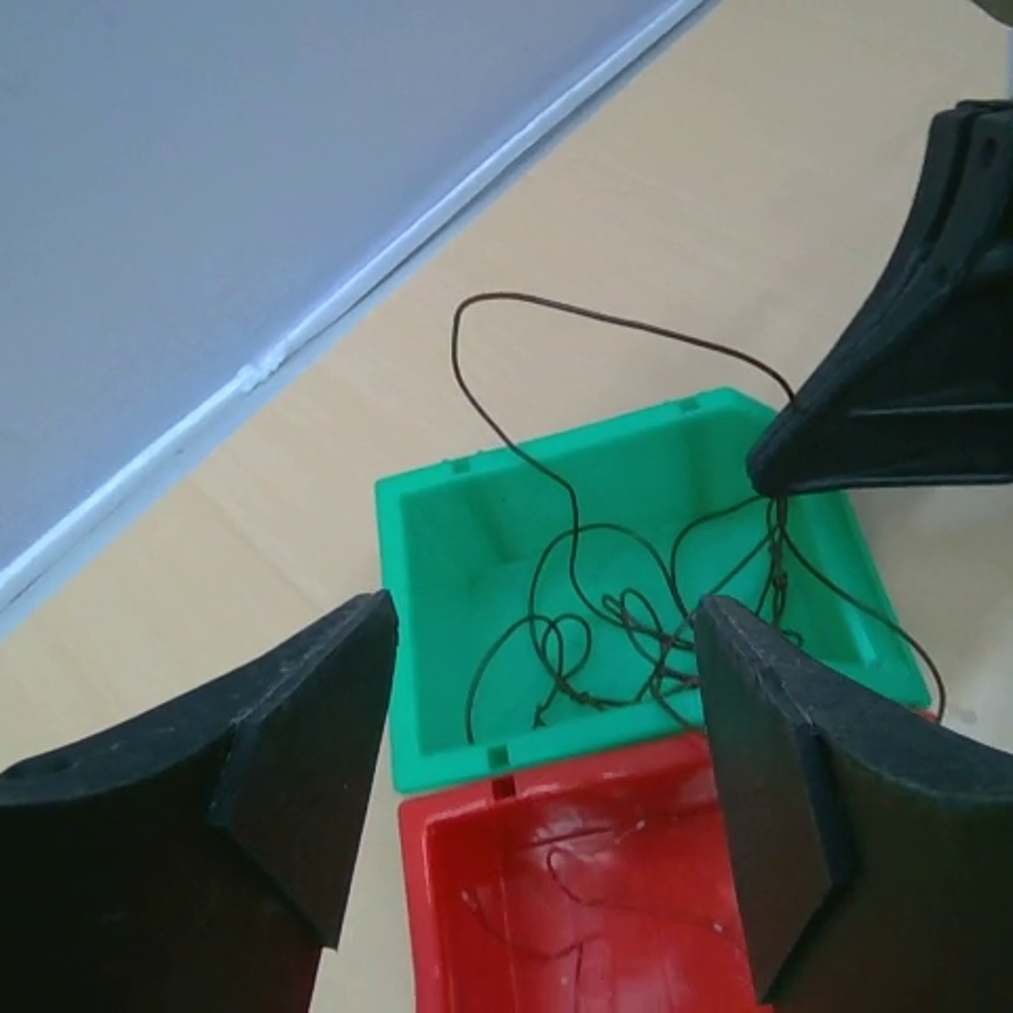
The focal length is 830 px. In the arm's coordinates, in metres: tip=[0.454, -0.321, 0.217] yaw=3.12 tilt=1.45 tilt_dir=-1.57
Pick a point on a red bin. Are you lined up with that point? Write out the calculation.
Red bin: at (528, 910)
Going straight down, the gripper lands at: (638, 781)
Error right in the picture ~ -0.049 m
Error up in the picture ~ -0.029 m
Picture right, in the arm's axes = (cos(yaw), sin(yaw)) = (cos(3.12), sin(3.12)) = (-1.000, 0.022)
Picture up, in the arm's axes = (-sin(yaw), cos(yaw)) = (-0.022, -1.000)
Move = error right * picture right + error up * picture up = -0.049 * (-1.000, 0.022) + (-0.029) * (-0.022, -1.000) = (0.050, 0.028) m
Target = tip + move = (0.454, -0.321) + (0.050, 0.028) = (0.504, -0.293) m
Distance to move = sqrt(0.050**2 + 0.028**2) = 0.057 m
Lined up (within 0.02 m)? 0.057 >= 0.02, so no
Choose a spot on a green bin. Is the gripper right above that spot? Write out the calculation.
Green bin: at (423, 570)
Going straight down, the gripper lands at: (638, 781)
Error right in the picture ~ -0.080 m
Error up in the picture ~ 0.083 m
Picture right, in the arm's axes = (cos(yaw), sin(yaw)) = (cos(3.12), sin(3.12)) = (-1.000, 0.022)
Picture up, in the arm's axes = (-sin(yaw), cos(yaw)) = (-0.022, -1.000)
Move = error right * picture right + error up * picture up = -0.080 * (-1.000, 0.022) + 0.083 * (-0.022, -1.000) = (0.078, -0.085) m
Target = tip + move = (0.454, -0.321) + (0.078, -0.085) = (0.532, -0.406) m
Distance to move = sqrt(0.078**2 + (-0.085)**2) = 0.115 m
Lined up (within 0.02 m)? 0.115 >= 0.02, so no
